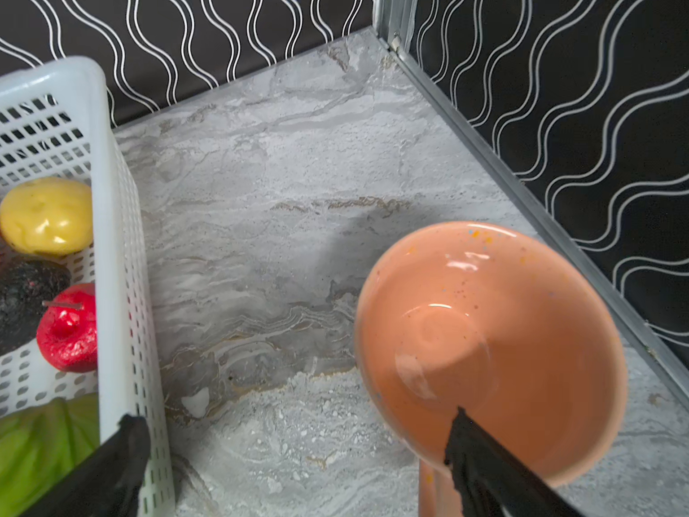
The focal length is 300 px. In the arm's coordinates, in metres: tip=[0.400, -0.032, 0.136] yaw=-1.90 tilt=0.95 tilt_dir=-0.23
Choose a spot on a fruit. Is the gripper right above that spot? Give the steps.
Fruit: pixel (44, 211)
Spot straight below the gripper: (323, 428)
Error right in the image ≈ -0.213 m
Error up in the image ≈ 0.147 m
Image right, in the arm's axes = (cos(yaw), sin(yaw)) = (cos(-1.90), sin(-1.90)) = (-0.323, -0.946)
Image up, in the arm's axes = (-sin(yaw), cos(yaw)) = (0.946, -0.323)
Move = error right × image right + error up × image up = -0.213 × (-0.323, -0.946) + 0.147 × (0.946, -0.323) = (0.208, 0.154) m
Target = tip + move = (0.400, -0.032) + (0.208, 0.154) = (0.608, 0.122) m
Distance to move = √(0.208² + 0.154²) = 0.259 m
Lined up (within 0.02 m)? 0.259 ≥ 0.02, so no
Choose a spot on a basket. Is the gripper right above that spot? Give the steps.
Basket: pixel (23, 127)
Spot straight below the gripper: (323, 428)
Error right in the image ≈ -0.235 m
Error up in the image ≈ 0.212 m
Image right, in the arm's axes = (cos(yaw), sin(yaw)) = (cos(-1.90), sin(-1.90)) = (-0.323, -0.946)
Image up, in the arm's axes = (-sin(yaw), cos(yaw)) = (0.946, -0.323)
Move = error right × image right + error up × image up = -0.235 × (-0.323, -0.946) + 0.212 × (0.946, -0.323) = (0.276, 0.154) m
Target = tip + move = (0.400, -0.032) + (0.276, 0.154) = (0.676, 0.122) m
Distance to move = √(0.276² + 0.154²) = 0.316 m
Lined up (within 0.02 m)? 0.316 ≥ 0.02, so no
